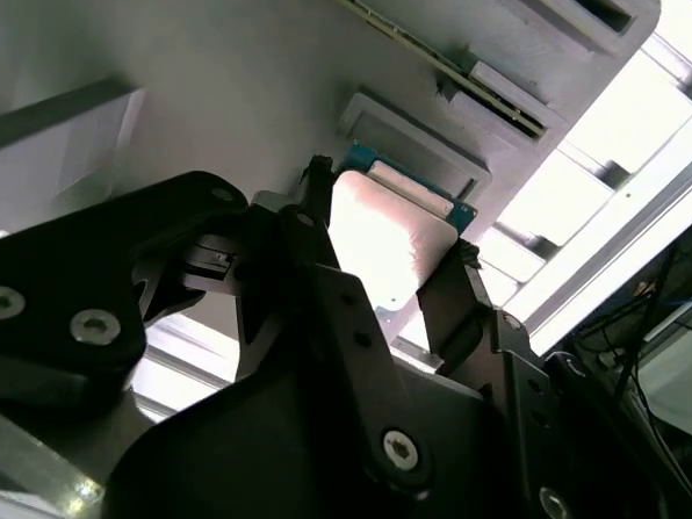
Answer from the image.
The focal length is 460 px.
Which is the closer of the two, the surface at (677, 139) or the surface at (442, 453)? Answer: surface at (442, 453)
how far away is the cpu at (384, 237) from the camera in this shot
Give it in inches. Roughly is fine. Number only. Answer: 6
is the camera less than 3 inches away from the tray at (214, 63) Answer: No.
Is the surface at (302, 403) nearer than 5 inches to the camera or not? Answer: Yes.
